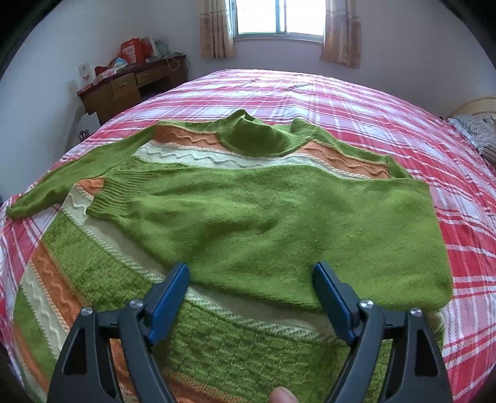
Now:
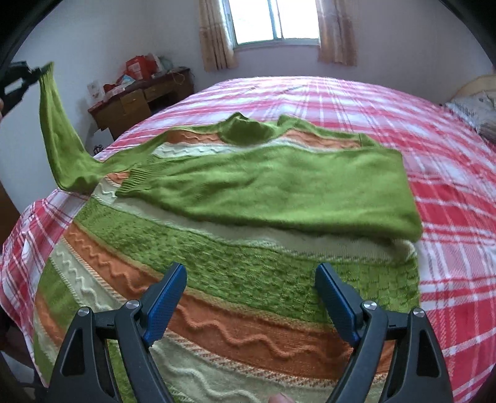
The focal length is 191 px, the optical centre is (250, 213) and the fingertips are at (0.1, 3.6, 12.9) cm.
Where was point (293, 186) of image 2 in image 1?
[323, 239]
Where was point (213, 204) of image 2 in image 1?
[219, 261]
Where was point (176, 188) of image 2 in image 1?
[163, 223]
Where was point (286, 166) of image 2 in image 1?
[314, 202]
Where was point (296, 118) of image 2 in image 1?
[314, 126]
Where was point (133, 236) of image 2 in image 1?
[109, 291]
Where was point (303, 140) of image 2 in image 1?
[326, 158]
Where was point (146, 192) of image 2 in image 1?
[122, 221]
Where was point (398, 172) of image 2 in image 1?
[432, 217]
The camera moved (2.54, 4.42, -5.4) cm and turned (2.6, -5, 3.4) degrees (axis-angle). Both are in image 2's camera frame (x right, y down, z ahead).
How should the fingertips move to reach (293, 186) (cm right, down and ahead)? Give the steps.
Same point in image 1: (323, 239)
Lens distortion: small
Without the rotation = (323, 239) rotated by (-2.6, 5, -3.4) degrees = (345, 244)
Disparity in y = 244 − 186 = 58 px
Pixels from centre = 244 − 213 = 31 px
Depth = (focal length × move down − pixels from centre × move ahead) ÷ disparity = (191 × 4.42 − 31 × (-5.4)) ÷ 58 = (844.22 − (-167.4)) ÷ 58 = 1011.62 ÷ 58 = 17.4 cm
Right of the camera = (x − centre x) × depth ÷ focal length = (293 − 250) × 17.4 ÷ 191 = 3.9 cm
Down from the camera = (y − centre y) × depth ÷ focal length = (186 − 213) × 17.4 ÷ 191 = -2.5 cm
From the fingertips = (right, down, depth) − fingertips = (3.9, -2.5, 17.4) − (0.1, 3.6, 12.9) = (3.8, -6.1, 4.5) cm
If I closed now, would that point be between the fingertips? no
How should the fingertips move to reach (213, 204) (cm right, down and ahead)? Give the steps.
Same point in image 1: (219, 261)
Lens distortion: small
Without the rotation = (219, 261) rotated by (-2.6, 5, -3.4) degrees = (239, 271)
Disparity in y = 271 − 204 = 67 px
Pixels from centre = 271 − 213 = 58 px
Depth = (focal length × move down − pixels from centre × move ahead) ÷ disparity = (191 × 4.42 − 58 × (-5.4)) ÷ 67 = (844.22 − (-313.2)) ÷ 67 = 1157.42 ÷ 67 = 17.3 cm
Right of the camera = (x − centre x) × depth ÷ focal length = (213 − 250) × 17.3 ÷ 191 = -3.4 cm
Down from the camera = (y − centre y) × depth ÷ focal length = (204 − 213) × 17.3 ÷ 191 = -0.8 cm
From the fingertips = (right, down, depth) − fingertips = (-3.4, -0.8, 17.3) − (0.1, 3.6, 12.9) = (-3.5, -4.4, 4.4) cm
If I closed now, would that point be between the fingertips? no
